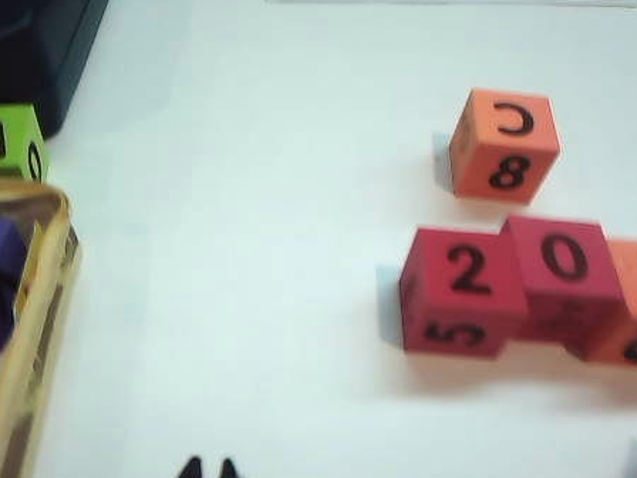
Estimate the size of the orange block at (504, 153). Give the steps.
Actual size ≈ 6.9 cm
Endpoints: (499, 198), (511, 92)
Size in pixels = √((511 − 499)² + (198 − 92)²) = 107 px
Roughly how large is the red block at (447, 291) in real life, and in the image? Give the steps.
Actual size ≈ 6.8 cm
Endpoints: (399, 287), (525, 298)
Size in pixels = √((525 − 399)² + (298 − 287)²) = 126 px
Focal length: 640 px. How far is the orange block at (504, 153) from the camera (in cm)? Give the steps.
Distance from the camera = focal length × actual size ÷ size in pixels = 640 × 6.9 ÷ 107 = 41.3 cm
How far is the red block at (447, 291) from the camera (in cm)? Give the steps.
Distance from the camera = focal length × actual size ÷ size in pixels = 640 × 6.8 ÷ 126 = 34.5 cm
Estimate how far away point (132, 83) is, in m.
0.487
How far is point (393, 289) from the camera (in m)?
0.382
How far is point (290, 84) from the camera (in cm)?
49.6
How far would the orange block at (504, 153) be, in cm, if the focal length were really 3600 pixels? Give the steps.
Distance from the camera = focal length × actual size ÷ size in pixels = 3600 × 6.9 ÷ 107 = 232.1 cm
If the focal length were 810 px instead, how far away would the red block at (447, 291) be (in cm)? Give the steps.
Distance from the camera = focal length × actual size ÷ size in pixels = 810 × 6.8 ÷ 126 = 43.7 cm
